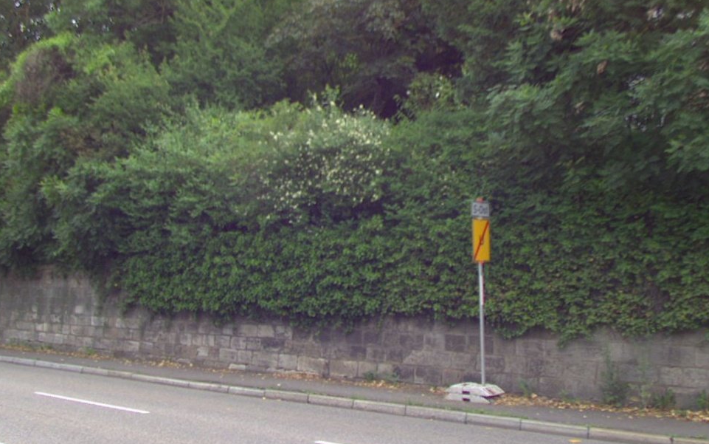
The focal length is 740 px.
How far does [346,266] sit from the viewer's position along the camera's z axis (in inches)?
522

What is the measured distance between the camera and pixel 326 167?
1369cm

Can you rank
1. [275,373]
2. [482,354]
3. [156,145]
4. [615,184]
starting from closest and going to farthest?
[615,184]
[482,354]
[275,373]
[156,145]

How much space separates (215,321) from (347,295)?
3910 mm

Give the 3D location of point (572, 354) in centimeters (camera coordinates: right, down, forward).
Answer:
(316, 190, 1103)

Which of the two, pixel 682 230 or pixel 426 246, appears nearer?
pixel 682 230

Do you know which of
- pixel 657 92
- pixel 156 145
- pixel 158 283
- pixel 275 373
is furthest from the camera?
pixel 158 283

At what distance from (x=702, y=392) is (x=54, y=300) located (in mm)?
16897

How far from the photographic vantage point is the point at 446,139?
12.7 meters

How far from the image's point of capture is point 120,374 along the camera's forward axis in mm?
15476

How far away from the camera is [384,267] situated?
1292cm

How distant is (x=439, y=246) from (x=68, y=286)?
1239 cm

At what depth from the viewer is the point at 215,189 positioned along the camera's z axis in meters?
15.1

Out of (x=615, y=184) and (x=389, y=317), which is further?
(x=389, y=317)

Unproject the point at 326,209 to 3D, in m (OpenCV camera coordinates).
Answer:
(-0.54, -0.22, 13.64)

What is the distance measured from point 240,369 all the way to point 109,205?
4.93 m

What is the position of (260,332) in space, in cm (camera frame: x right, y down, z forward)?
(-196, 220, 1493)

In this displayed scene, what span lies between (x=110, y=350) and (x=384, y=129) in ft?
31.7

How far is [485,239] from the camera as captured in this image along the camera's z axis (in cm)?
1132

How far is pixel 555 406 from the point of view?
10.9 meters

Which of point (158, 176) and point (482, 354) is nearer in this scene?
point (482, 354)

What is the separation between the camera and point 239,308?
49.6 feet

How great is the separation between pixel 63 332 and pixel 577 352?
47.5 ft
